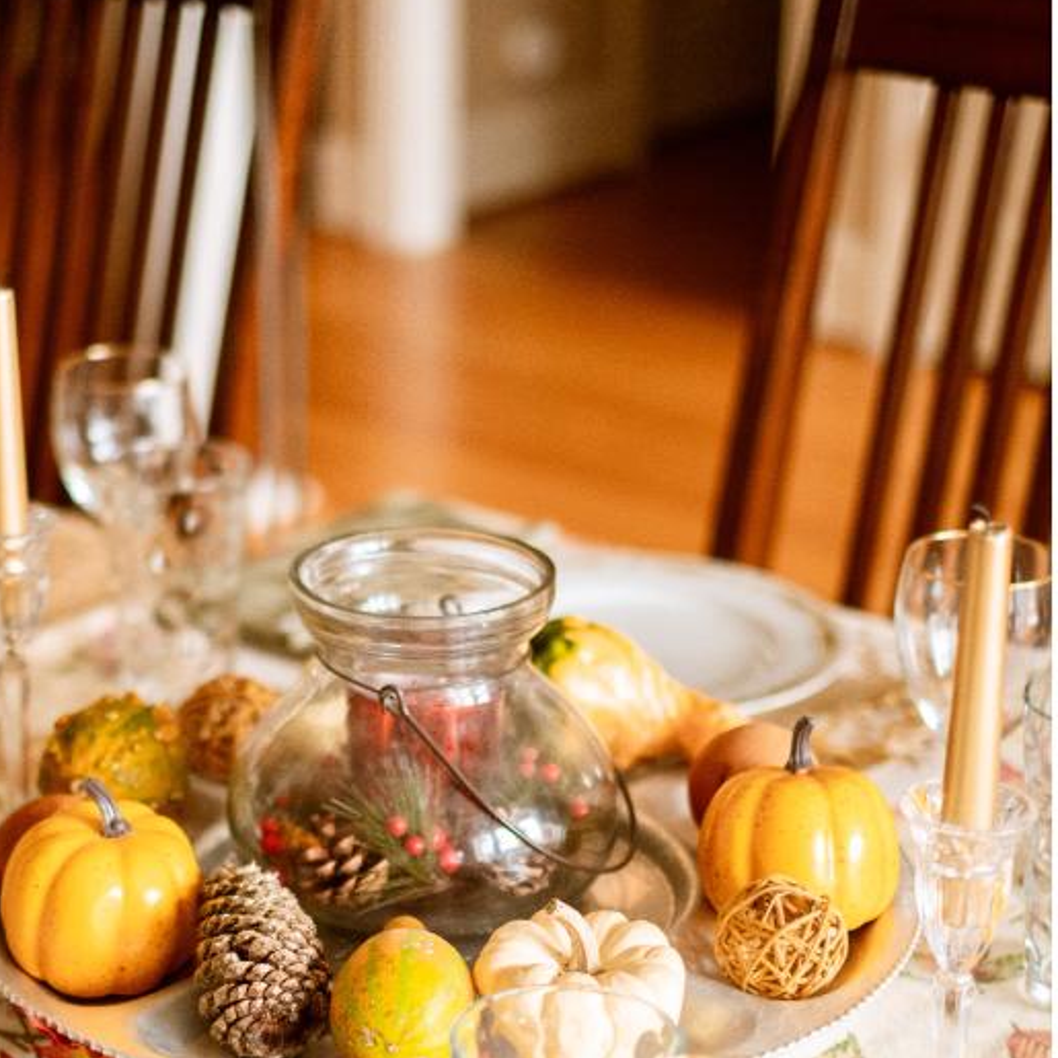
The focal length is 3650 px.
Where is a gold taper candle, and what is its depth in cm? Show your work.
Pixel: (978, 674)
Opposite edges: (966, 826), (987, 522)
Apparent span = √((987 − 966)² + (826 − 522)²) = 305 px
Real span ≈ 11.0 cm
Distance from the camera = focal length × real span ÷ apparent span = 3650 × 11.0 ÷ 305 = 131.6 cm
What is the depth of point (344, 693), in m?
1.49
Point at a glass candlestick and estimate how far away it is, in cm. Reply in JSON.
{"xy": [956, 948], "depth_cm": 136.4}
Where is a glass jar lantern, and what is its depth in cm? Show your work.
Pixel: (424, 742)
Opposite edges: (407, 529), (448, 935)
Apparent span = √((448 − 407)² + (935 − 529)²) = 408 px
Real span ≈ 16.5 cm
Distance from the camera = focal length × real span ÷ apparent span = 3650 × 16.5 ÷ 408 = 147.6 cm
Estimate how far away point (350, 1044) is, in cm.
136.3
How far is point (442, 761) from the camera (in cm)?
144.7
